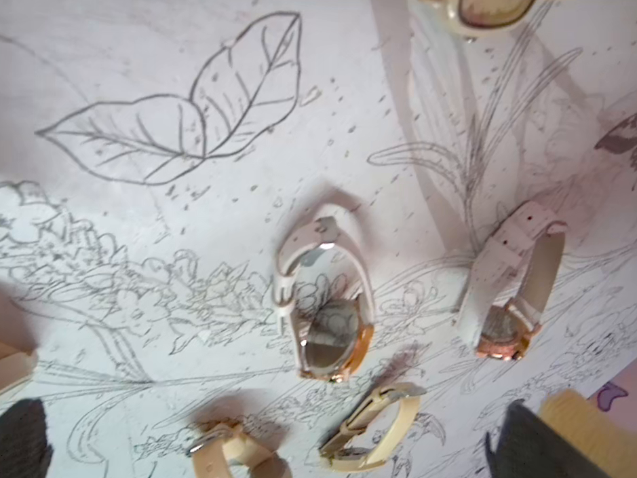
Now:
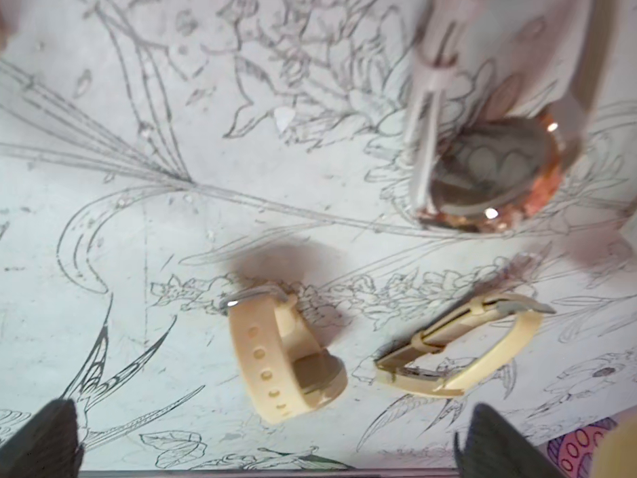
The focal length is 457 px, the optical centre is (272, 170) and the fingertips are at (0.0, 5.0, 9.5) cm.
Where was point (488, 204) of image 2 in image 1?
[337, 362]
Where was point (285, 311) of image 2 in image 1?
[234, 441]
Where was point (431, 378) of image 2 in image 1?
[357, 457]
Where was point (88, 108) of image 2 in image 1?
[84, 366]
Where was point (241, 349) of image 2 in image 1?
out of view
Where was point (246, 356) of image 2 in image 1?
out of view
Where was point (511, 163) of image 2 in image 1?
[352, 323]
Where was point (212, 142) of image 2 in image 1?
[163, 359]
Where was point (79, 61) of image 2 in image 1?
[77, 347]
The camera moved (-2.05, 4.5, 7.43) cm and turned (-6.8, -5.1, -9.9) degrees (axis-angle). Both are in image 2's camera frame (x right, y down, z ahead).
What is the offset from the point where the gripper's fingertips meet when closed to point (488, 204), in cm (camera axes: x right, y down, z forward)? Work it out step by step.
In image 1: (337, 362)
Lens distortion: small
Without the rotation = (337, 362) rotated by (6.8, 5.1, 9.9) degrees = (347, 315)
Shift in x = 347 - 488 = -141 px
Pixels from centre = 347 - 272 = 75 px
Depth = (focal length · move right - pixels from centre · move ahead) / shift = (457 · (-2.05) - 75 · 7.43) / (-141) = (-936.85 - 557.25) / (-141) = -1494.1 / (-141) = 10.6 cm
Right of the camera = (x - centre x) · depth / focal length = (488 - 272) · 10.6 / 457 = 5.0 cm
Down from the camera = (y - centre y) · depth / focal length = (204 - 170) · 10.6 / 457 = 0.8 cm
From the fingertips = (right, down, depth) - fingertips = (5.0, 0.8, 10.6) - (0.0, 5.0, 9.5) = (5.0, -4.2, 1.1) cm
Between the fingers? no
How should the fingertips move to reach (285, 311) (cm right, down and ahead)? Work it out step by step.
In image 1: (234, 441)
Lens distortion: small, but non-square pixels can throw off triangulation
Depth ≈ 15.3 cm
Right of the camera ≈ 0.4 cm
Down from the camera ≈ 4.4 cm
From the fingertips = (right, down, depth) - fingertips = (0.4, 4.4, 15.3) - (0.0, 5.0, 9.5) = (0.4, -0.6, 5.8) cm
Between the fingers? no
